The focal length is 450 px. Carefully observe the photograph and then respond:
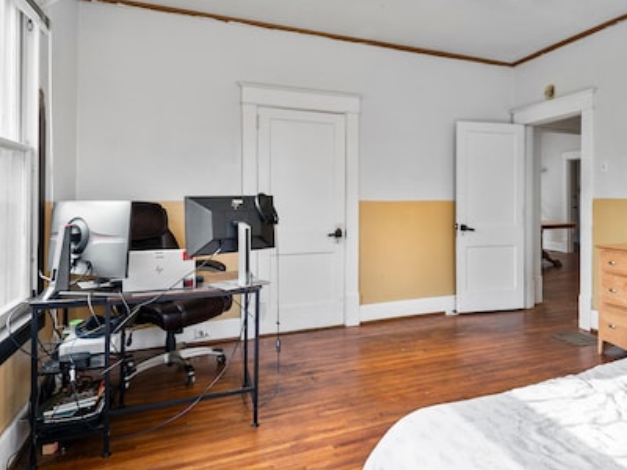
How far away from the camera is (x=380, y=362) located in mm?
3470

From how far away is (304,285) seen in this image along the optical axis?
4.36 m

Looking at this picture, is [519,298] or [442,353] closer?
[442,353]

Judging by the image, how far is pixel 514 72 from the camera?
15.7ft

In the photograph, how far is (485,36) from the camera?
4014mm

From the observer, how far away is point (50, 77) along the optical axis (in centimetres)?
311

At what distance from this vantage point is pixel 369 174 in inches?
176

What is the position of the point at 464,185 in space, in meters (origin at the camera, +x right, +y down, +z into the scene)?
(1.61, -0.53, 4.61)

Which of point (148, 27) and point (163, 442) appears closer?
point (163, 442)

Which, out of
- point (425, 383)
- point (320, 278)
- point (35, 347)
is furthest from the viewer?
point (320, 278)

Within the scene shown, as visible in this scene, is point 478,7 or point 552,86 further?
point 552,86

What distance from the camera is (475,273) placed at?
471cm

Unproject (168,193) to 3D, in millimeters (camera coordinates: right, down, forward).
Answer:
(-1165, -361, 4003)

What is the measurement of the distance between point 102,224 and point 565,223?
8456mm

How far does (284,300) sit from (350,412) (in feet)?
5.62

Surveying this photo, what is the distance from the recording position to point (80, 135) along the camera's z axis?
151 inches

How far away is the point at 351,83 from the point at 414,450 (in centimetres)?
379

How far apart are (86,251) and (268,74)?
2376 mm

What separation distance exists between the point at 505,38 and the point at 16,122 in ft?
12.7

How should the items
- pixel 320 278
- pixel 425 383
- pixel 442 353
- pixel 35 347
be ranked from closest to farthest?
pixel 35 347 < pixel 425 383 < pixel 442 353 < pixel 320 278

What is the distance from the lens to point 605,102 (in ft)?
11.9

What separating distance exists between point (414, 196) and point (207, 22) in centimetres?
251

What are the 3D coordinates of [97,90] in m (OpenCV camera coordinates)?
(-1.66, -1.16, 3.82)
